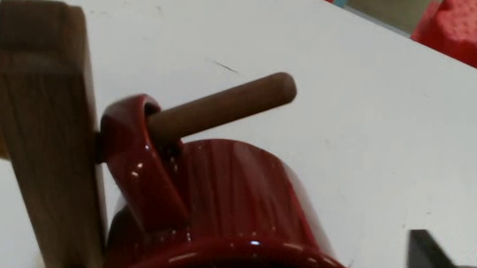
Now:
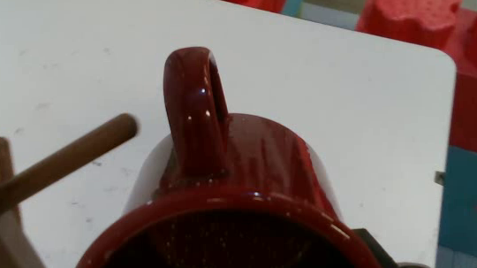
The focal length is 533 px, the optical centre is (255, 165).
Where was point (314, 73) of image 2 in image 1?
[370, 77]
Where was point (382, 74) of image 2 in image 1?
[440, 93]
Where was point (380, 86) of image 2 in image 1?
[436, 104]
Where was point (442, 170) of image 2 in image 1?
out of view
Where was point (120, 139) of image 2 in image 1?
[277, 105]
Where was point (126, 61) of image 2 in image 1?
[178, 24]
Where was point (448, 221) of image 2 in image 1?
hidden
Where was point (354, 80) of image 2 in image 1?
[410, 92]
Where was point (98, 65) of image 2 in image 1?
[148, 22]
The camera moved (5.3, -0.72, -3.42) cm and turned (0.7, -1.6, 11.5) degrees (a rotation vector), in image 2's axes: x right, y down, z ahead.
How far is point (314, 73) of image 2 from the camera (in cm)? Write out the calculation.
In image 1: (370, 77)
Lens distortion: small
With the camera's turn undone = (370, 77) rotated by (-0.7, 1.6, -11.5) degrees = (366, 60)
Parallax in x = 366 - 314 = 52 px
Pixels from centre = 366 - 255 = 111 px
Depth = (focal length * move right - pixels from centre * move ahead) / parallax = (533 * 5.3 - 111 * (-3.42)) / 52 = (2824.9 - (-379.62)) / 52 = 3204.52 / 52 = 61.6 cm
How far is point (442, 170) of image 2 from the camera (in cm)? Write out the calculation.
In image 1: out of view, so can't triangulate
Estimated depth ≈ 55.3 cm
